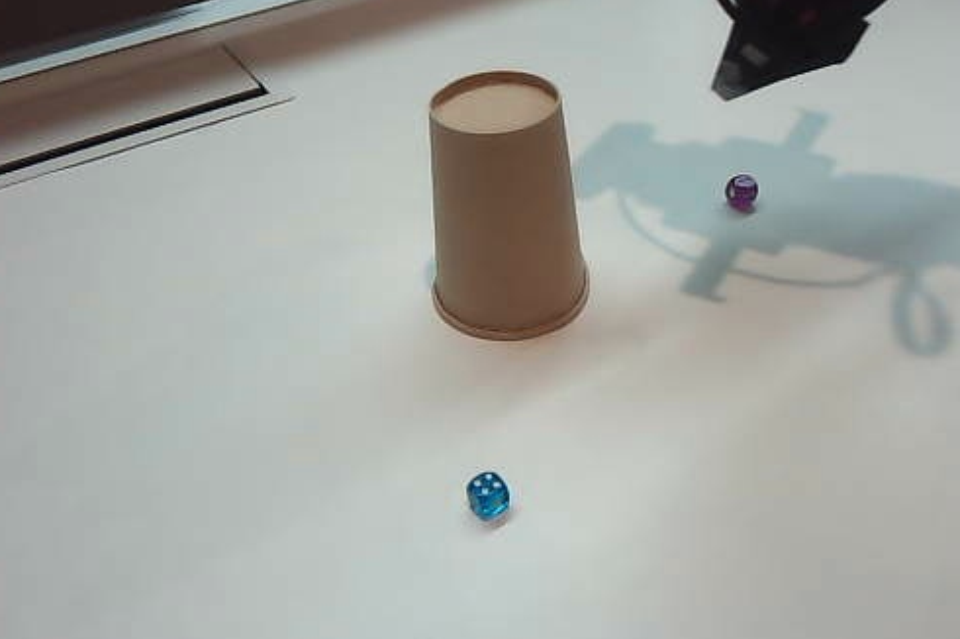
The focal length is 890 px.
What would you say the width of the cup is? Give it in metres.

Roughly 0.059 meters.

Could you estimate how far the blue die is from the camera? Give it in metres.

Roughly 0.311 meters.

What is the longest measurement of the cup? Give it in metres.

Roughly 0.113 meters.

